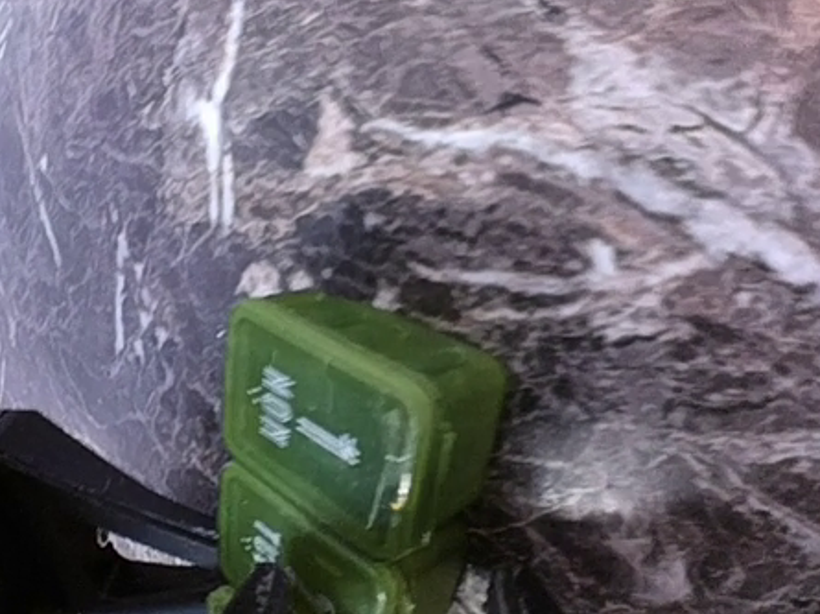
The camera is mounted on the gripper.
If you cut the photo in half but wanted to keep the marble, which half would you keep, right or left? Right
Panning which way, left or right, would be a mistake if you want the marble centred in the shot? Left
